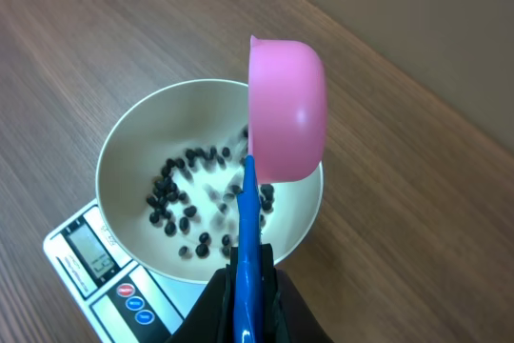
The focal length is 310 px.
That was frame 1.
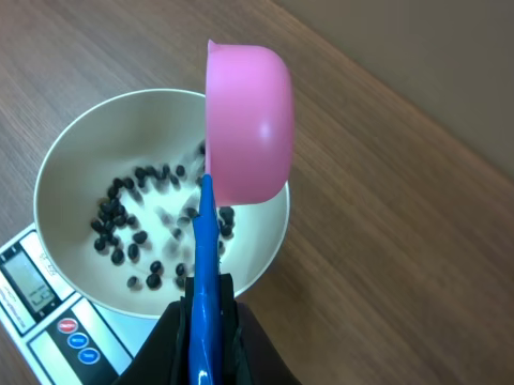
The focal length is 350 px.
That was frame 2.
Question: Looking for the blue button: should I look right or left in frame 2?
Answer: left

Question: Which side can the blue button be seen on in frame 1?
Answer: left

